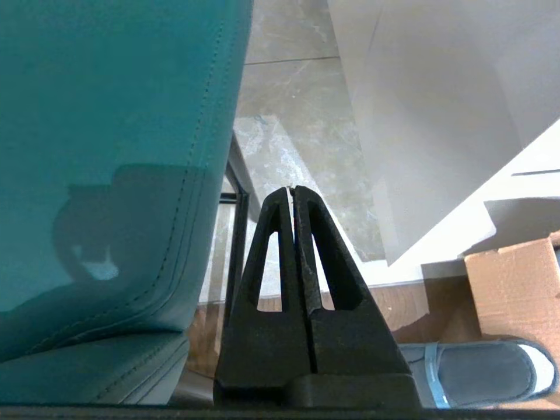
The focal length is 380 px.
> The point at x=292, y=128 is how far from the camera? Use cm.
~87.0 cm.
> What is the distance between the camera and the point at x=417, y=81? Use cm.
~56.3 cm.
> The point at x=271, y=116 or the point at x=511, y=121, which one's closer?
The point at x=511, y=121.
